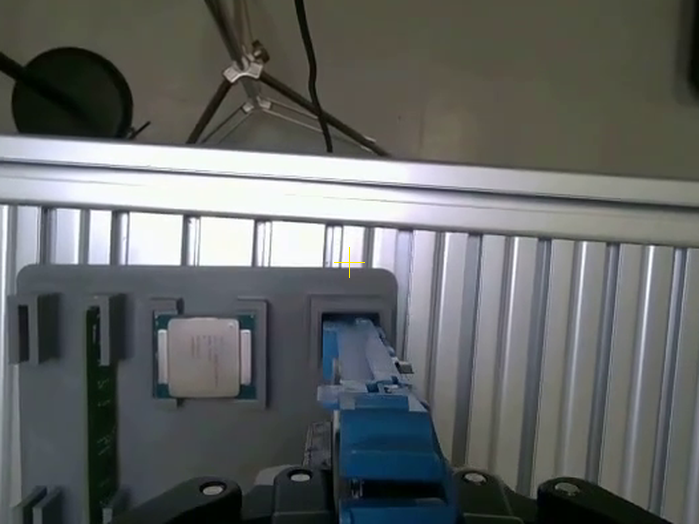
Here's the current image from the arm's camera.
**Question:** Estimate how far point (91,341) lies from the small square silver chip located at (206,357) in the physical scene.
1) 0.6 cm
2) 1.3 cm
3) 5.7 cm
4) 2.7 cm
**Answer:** 3)

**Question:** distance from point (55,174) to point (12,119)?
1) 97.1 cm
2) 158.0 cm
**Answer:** 1)

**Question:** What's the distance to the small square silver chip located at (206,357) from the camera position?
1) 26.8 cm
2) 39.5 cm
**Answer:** 1)

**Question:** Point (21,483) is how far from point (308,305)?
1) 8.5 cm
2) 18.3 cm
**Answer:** 2)

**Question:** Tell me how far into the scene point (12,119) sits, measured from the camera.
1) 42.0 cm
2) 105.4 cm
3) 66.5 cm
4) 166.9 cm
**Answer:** 2)

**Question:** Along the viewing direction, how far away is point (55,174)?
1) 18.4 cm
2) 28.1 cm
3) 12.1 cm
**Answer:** 2)

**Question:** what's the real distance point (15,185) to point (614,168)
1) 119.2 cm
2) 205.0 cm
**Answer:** 1)

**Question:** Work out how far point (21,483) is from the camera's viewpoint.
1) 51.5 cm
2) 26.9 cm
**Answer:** 2)

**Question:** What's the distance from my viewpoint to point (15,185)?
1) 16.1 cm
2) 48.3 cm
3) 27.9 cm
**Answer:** 3)

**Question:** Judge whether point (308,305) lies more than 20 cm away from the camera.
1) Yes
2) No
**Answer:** 1)

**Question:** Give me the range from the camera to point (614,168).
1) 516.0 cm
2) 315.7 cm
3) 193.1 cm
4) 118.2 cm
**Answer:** 4)

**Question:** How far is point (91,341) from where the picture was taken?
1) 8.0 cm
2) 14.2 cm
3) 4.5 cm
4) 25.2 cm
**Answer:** 4)

